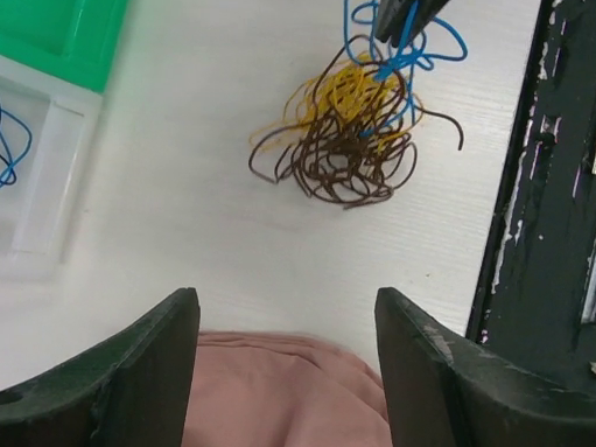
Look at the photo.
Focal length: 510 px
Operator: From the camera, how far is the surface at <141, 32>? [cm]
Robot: It's about 34.0 centimeters away.
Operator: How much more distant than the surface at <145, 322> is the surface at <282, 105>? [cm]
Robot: My estimate is 22.5 centimeters.
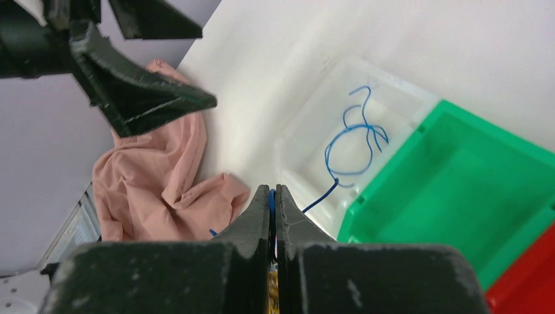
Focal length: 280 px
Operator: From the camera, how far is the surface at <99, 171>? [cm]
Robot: It's about 52.7 centimeters away.
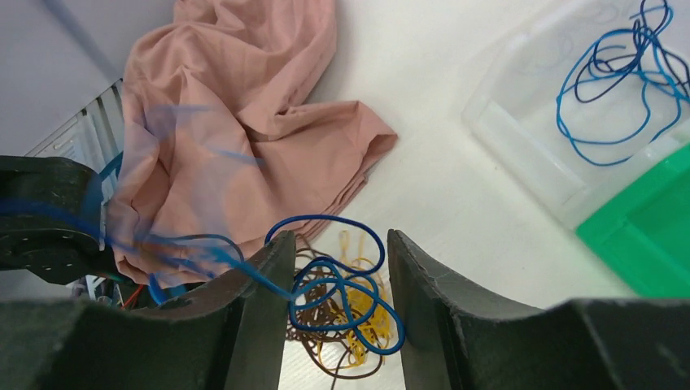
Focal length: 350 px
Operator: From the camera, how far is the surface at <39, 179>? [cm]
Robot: It's about 26.3 centimeters away.
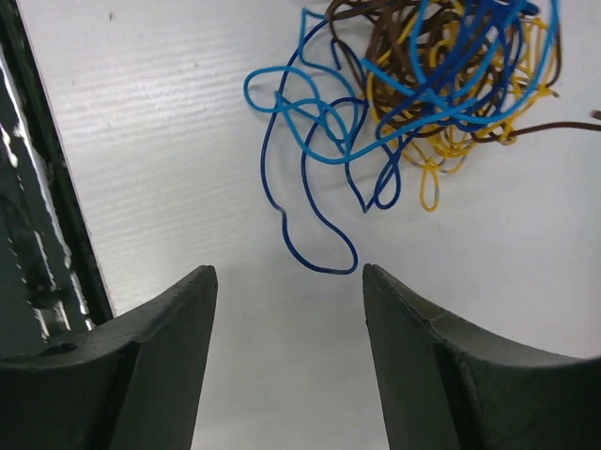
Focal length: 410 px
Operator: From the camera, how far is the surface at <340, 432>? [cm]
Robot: It's about 19.6 centimeters away.
